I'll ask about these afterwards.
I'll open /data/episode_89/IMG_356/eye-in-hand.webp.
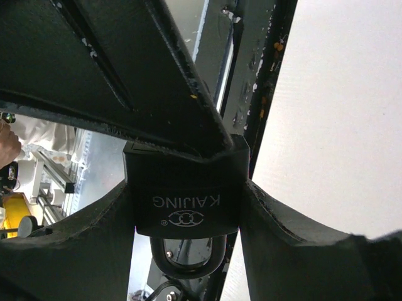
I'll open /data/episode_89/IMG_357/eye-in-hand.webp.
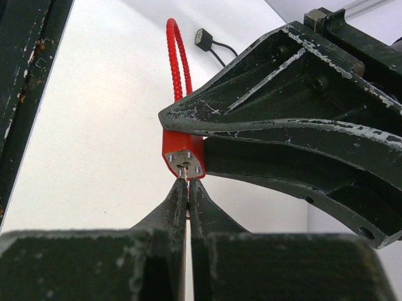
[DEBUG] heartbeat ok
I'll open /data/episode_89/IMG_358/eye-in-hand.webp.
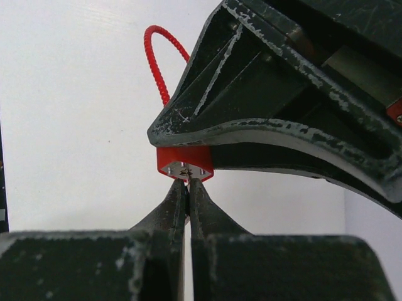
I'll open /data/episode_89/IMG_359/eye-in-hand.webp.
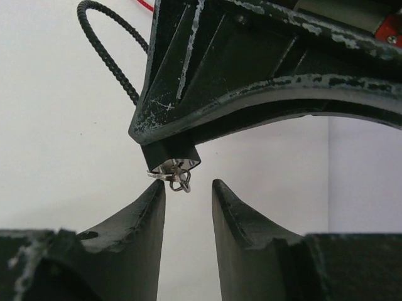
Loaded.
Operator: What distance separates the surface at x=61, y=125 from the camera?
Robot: 31.2 cm.
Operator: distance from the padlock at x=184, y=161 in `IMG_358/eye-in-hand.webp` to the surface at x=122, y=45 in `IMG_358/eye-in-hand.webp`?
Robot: 27.6 cm.
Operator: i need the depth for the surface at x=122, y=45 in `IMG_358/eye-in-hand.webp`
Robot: 35.7 cm.
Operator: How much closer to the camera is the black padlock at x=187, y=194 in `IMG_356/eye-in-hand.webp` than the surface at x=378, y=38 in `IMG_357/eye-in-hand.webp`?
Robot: 64.6 cm.
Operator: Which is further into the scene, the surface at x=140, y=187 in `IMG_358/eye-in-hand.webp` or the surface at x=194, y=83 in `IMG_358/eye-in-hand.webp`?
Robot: The surface at x=140, y=187 in `IMG_358/eye-in-hand.webp`.
